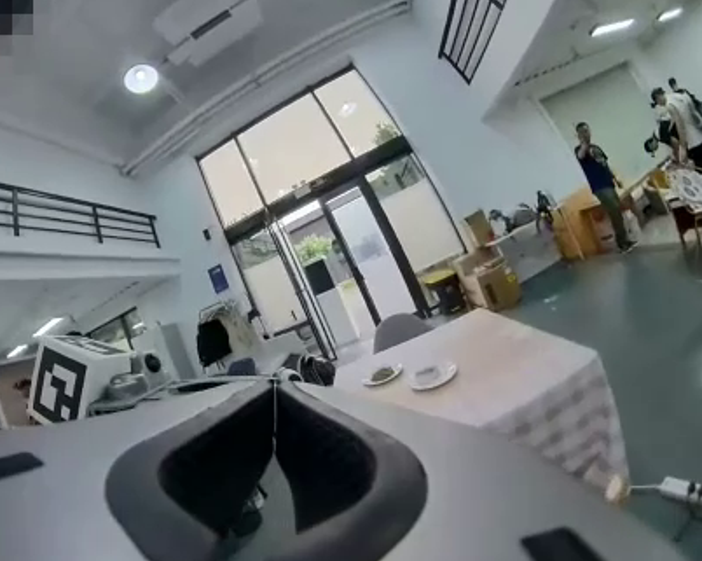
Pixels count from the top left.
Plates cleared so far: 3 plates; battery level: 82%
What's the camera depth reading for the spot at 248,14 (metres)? Its depth is about 2.42 metres.
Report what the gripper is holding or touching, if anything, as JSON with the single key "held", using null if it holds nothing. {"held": null}
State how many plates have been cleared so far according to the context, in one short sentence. 3 plates have been cleared so far.
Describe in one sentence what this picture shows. A tilted view from a gripper's camera shows a high-ceilinged room with a cloth-covered table holding two plates, a tall glazed entrance, and people standing at the right.
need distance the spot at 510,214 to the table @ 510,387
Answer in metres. Looks like 3.32 metres.
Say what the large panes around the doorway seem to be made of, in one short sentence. They seem to be made of glass.
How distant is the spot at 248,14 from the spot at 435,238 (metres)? About 4.23 metres apart.
